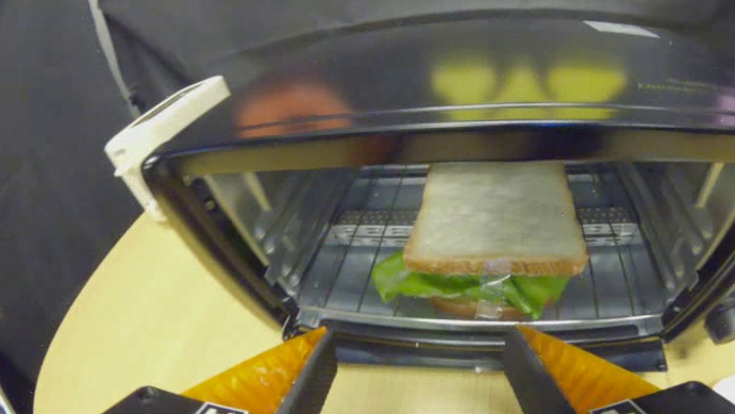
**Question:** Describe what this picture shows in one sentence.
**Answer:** A sandwich with green leafy filling sits on the rack of an open toaster oven, with a gripper's two orange-padded fingers in front of it.

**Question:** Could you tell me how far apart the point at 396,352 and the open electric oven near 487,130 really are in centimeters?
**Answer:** 18.5 centimetres

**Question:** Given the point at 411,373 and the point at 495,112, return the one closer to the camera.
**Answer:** the point at 495,112

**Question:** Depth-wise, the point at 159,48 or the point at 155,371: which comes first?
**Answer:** the point at 155,371

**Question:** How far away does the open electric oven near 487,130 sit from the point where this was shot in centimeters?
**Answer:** 10.3 centimetres

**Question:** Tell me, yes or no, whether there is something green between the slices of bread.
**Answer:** Yes, there is.

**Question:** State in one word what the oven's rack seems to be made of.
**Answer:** Metal

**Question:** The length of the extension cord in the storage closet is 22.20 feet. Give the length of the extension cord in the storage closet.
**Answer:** 22.20 feet

